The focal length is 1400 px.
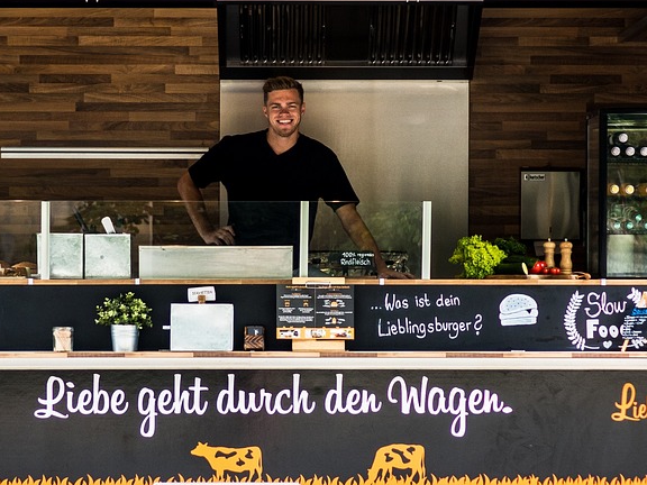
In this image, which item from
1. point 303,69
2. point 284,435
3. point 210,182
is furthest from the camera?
point 303,69

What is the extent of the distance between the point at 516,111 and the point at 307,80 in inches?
59.2

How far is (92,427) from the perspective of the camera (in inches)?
254

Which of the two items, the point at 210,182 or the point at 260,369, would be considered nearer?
the point at 260,369

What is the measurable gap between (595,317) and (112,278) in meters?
2.31

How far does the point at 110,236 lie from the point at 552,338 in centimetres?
217

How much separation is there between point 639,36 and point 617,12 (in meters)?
1.08

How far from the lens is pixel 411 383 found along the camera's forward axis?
6.54 m

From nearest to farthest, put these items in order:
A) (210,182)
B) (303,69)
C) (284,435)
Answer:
1. (284,435)
2. (210,182)
3. (303,69)

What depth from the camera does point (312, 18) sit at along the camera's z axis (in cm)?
928

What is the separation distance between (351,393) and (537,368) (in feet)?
2.89

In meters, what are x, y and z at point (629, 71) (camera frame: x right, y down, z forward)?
(2.16, -1.21, 9.98)

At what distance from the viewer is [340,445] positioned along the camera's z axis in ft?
21.3

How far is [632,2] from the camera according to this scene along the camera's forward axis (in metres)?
8.18

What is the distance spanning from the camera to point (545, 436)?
6.52 meters

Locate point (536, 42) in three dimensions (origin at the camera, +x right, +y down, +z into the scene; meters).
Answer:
(1.51, -1.42, 10.01)

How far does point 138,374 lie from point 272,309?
70 centimetres

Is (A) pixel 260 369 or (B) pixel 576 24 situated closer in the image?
(A) pixel 260 369

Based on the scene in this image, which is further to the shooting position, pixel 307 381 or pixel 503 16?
pixel 503 16

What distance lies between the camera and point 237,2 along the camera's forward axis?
8912mm

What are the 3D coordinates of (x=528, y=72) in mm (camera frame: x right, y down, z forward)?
(1459, -1208, 10041)

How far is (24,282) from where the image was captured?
21.7 ft

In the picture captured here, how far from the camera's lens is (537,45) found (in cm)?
1002
